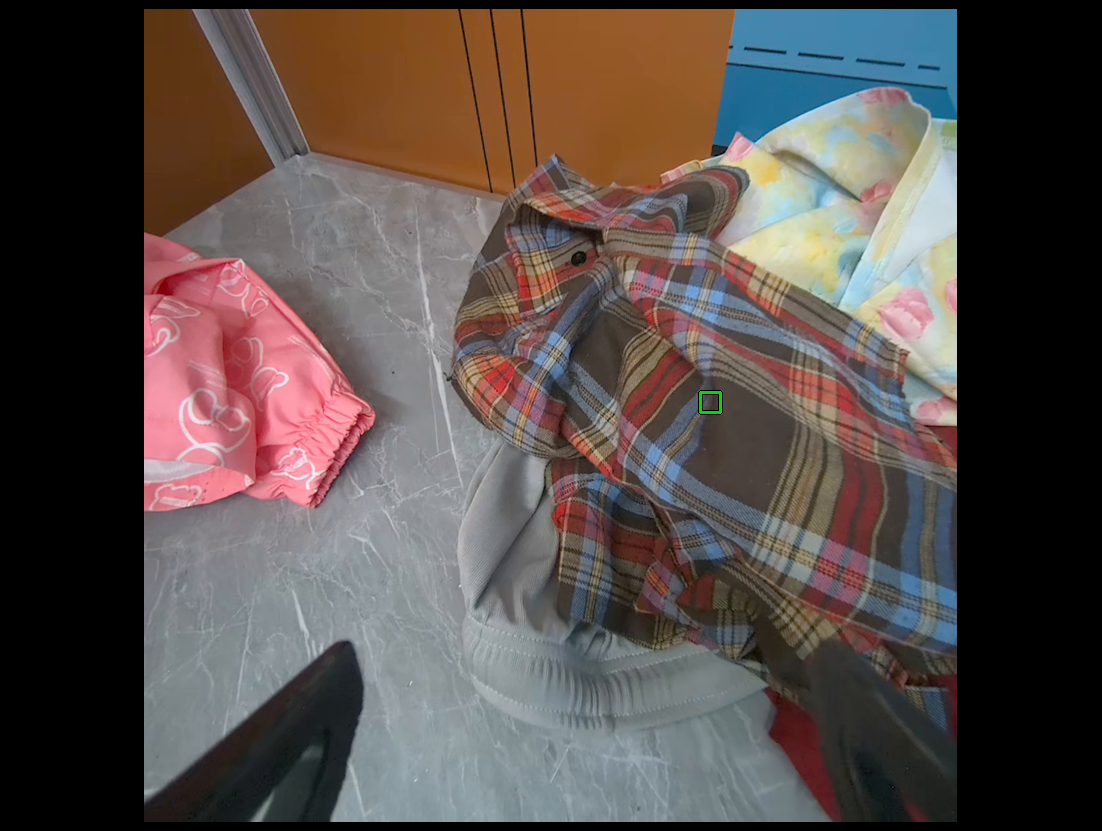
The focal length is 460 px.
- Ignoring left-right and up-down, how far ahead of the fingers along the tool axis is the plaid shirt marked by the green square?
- 122 millimetres.
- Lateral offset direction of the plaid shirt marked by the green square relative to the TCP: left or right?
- Right.
